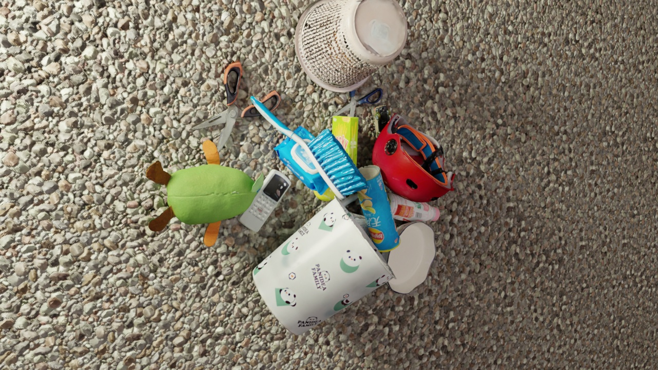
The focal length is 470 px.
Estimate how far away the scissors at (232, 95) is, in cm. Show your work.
Edge pixels: (242, 66), (192, 129)
Real size parallel to the image plane ≈ 17.7 cm
Apparent size = √((242 - 192)² + (129 - 66)²) = 80 px
Distance from the camera = focal length × real size / apparent size = 470 × 17.7 / 80 = 104.0 cm
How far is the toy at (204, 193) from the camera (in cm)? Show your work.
Edge pixels: (146, 175), (263, 176)
Real size parallel to the image plane ≈ 24.8 cm
Apparent size = √((263 - 146)² + (176 - 175)²) = 117 px
Distance from the camera = focal length × real size / apparent size = 470 × 24.8 / 117 = 99.6 cm
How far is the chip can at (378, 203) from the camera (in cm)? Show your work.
Edge pixels: (364, 166), (389, 251)
Real size parallel to the image plane ≈ 21.5 cm
Apparent size = √((389 - 364)² + (251 - 166)²) = 89 px
Distance from the camera = focal length × real size / apparent size = 470 × 21.5 / 89 = 113.5 cm
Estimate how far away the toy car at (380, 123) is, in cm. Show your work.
Edge pixels: (375, 107), (378, 134)
Real size parallel to the image plane ≈ 7.3 cm
Apparent size = √((378 - 375)² + (134 - 107)²) = 27 px
Distance from the camera = focal length × real size / apparent size = 470 × 7.3 / 27 = 127.1 cm
